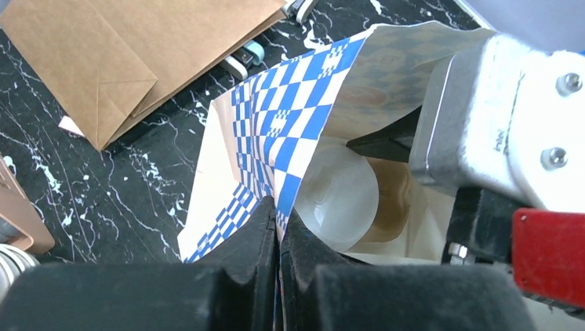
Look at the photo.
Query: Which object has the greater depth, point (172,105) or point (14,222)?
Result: Point (172,105).
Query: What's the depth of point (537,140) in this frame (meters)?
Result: 0.082 metres.
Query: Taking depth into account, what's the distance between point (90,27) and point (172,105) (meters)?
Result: 0.132 metres.
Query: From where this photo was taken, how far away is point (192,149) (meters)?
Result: 0.440 metres.
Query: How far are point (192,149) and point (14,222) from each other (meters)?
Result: 0.204 metres.
